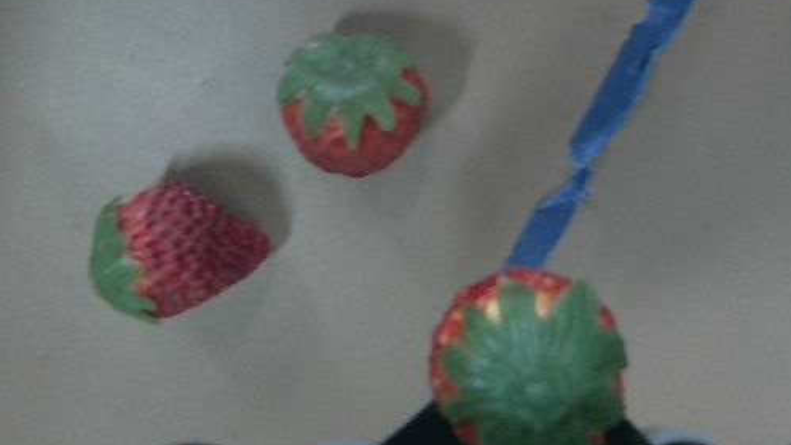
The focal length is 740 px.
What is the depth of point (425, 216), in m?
0.187
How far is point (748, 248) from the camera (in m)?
0.187
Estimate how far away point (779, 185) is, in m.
0.181
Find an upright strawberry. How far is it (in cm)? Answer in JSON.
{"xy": [350, 102], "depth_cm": 14.9}
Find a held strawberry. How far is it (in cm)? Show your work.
Pixel: (528, 372)
Endpoints: (429, 366), (621, 378)
Size in pixels = √((621 − 429)² + (378 − 366)²) = 192 px
Real size ≈ 3.2 cm
Depth = focal length × real size / size in pixels = 740 × 3.2 / 192 = 12.3 cm
